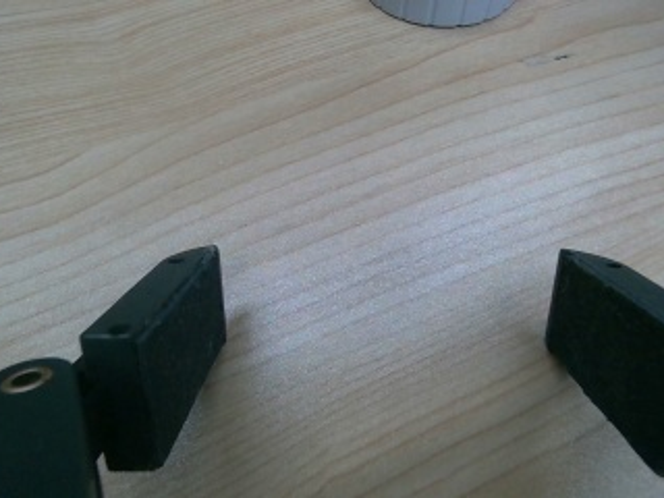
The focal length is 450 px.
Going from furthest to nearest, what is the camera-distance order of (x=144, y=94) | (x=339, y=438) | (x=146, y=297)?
1. (x=144, y=94)
2. (x=339, y=438)
3. (x=146, y=297)

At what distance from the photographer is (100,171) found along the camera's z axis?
0.540 ft

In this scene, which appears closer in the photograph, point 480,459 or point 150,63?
point 480,459

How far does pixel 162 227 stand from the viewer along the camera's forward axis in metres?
0.156

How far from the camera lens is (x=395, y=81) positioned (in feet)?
0.630

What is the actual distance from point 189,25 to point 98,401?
18.1 centimetres

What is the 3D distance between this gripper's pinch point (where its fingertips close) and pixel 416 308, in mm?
41

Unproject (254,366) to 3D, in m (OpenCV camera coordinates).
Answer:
(-0.024, 0.036, 0.138)

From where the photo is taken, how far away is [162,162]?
0.549 feet

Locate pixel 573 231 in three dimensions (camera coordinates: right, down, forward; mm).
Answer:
(90, -7, 164)

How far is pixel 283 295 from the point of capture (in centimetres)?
14.8

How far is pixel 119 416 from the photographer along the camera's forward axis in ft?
0.215

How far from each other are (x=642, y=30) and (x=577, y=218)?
0.121 metres

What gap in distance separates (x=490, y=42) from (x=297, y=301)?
0.152 m

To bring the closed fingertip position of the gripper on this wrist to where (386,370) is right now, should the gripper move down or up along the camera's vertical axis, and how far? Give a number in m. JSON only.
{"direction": "down", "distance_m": 0.031}

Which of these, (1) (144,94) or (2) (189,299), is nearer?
(2) (189,299)

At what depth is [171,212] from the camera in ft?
0.521

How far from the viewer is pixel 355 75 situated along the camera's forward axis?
0.192 m

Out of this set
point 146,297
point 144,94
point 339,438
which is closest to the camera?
point 146,297

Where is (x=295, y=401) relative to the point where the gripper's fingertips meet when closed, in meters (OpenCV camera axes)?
(-0.023, 0.038, 0.021)

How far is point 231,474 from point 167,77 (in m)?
0.151

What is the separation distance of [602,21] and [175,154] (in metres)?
0.210

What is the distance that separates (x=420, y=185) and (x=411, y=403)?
0.079 metres

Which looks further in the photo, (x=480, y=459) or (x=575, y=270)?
(x=480, y=459)

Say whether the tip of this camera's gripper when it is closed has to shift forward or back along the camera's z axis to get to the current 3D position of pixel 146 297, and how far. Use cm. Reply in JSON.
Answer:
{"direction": "back", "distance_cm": 3.9}

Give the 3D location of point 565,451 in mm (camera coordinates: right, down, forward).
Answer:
(70, 61, 133)

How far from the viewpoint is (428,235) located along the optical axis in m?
0.161
